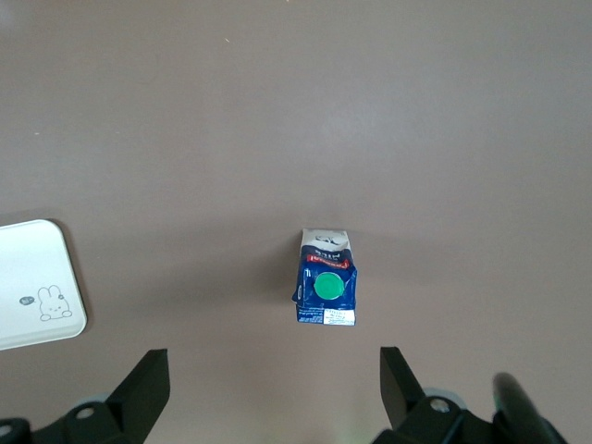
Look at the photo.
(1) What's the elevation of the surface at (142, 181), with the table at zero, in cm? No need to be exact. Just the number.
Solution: 0
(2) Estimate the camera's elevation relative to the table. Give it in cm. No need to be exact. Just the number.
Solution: 61
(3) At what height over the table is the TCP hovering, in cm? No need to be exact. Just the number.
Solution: 46
